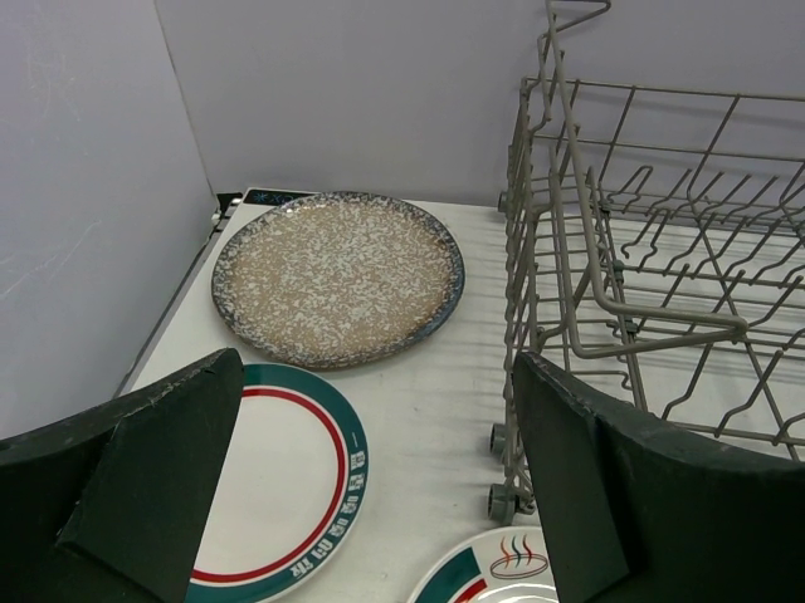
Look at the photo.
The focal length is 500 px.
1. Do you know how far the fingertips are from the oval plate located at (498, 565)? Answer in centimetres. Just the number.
26.4
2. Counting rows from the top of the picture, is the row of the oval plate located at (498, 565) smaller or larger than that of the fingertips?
larger
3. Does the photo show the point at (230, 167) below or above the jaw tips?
above
